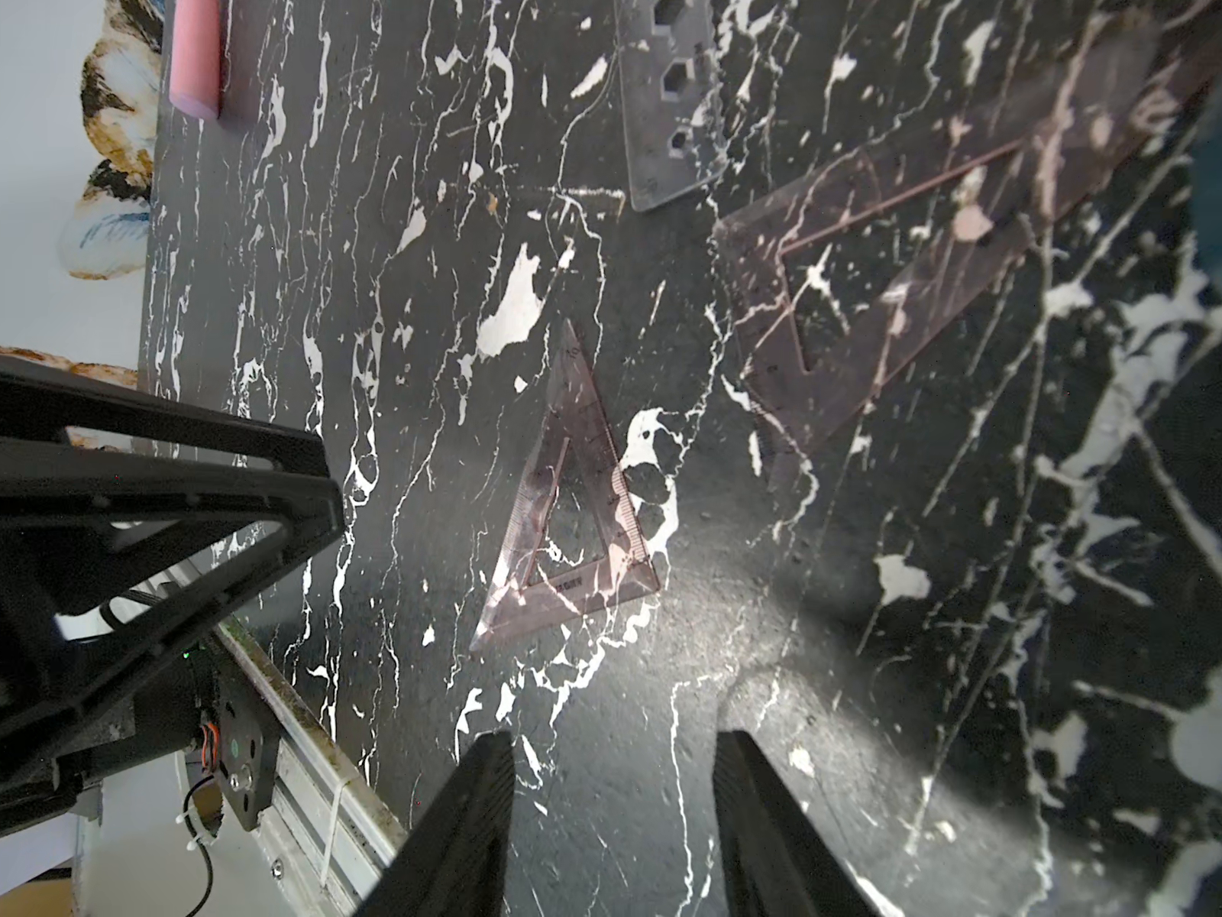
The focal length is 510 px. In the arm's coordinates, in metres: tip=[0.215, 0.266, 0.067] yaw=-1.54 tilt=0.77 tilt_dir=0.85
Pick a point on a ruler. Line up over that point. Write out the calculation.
Ruler: at (531, 600)
Where the gripper would land: (735, 668)
Offset right in the image ≈ -0.077 m
Offset up in the image ≈ 0.007 m
Image right, in the arm's axes = (cos(yaw), sin(yaw)) = (cos(-1.54), sin(-1.54)) = (0.031, -1.000)
Image up, in the arm's axes = (-sin(yaw), cos(yaw)) = (1.000, 0.031)
Move = offset right × image right + offset up × image up = -0.077 × (0.031, -1.000) + 0.007 × (1.000, 0.031) = (0.005, 0.077) m
New position = tip + move = (0.215, 0.266) + (0.005, 0.077) = (0.220, 0.343) m
Distance to move = √(0.005² + 0.077²) = 0.077 m
Lined up to begin with (within 0.02 m)? 0.077 ≥ 0.02, so no
